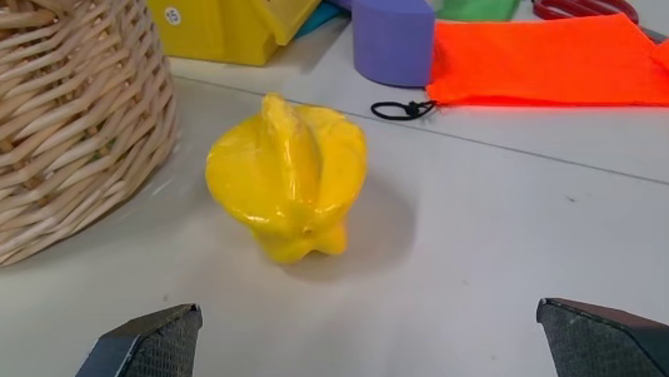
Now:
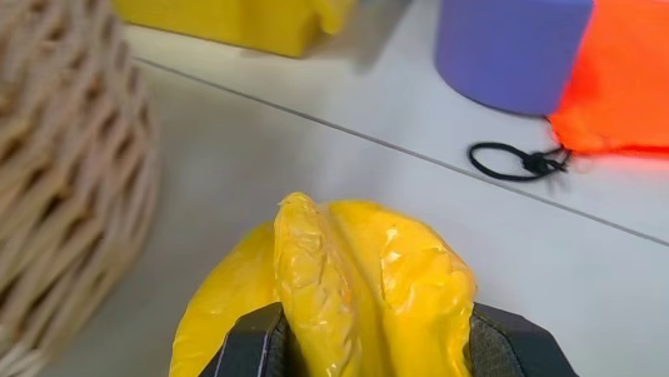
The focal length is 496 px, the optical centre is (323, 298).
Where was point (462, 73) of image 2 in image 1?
[366, 64]
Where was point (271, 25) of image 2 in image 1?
[244, 45]
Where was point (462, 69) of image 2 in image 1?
[366, 61]
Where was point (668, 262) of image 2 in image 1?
[487, 151]
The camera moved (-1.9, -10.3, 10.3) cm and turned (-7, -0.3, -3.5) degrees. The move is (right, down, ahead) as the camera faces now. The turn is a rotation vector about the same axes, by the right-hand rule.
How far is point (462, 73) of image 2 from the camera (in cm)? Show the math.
Match in image 1: (366, 64)
Lens distortion: small
With the camera's turn undone = (366, 64) rotated by (7, 0.3, 3.5) degrees = (389, -12)
Parallax in y = -12 - 73 = -85 px
Pixels from centre = -12 - 298 = -310 px
Depth = (focal length * move down - pixels from centre * move ahead) / parallax = (496 * (-10.3) - (-310) * 10.3) / (-85) = (-5108.8 - (-3193)) / (-85) = -1915.8 / (-85) = 22.5 cm
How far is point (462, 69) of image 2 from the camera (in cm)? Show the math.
Match in image 1: (366, 61)
Lens distortion: small
With the camera's turn undone = (366, 61) rotated by (7, 0.3, 3.5) degrees = (389, -15)
Parallax in y = -15 - 69 = -84 px
Pixels from centre = -15 - 298 = -313 px
Depth = (focal length * move down - pixels from centre * move ahead) / parallax = (496 * (-10.3) - (-313) * 10.3) / (-84) = (-5108.8 - (-3223.9)) / (-84) = -1884.9 / (-84) = 22.4 cm
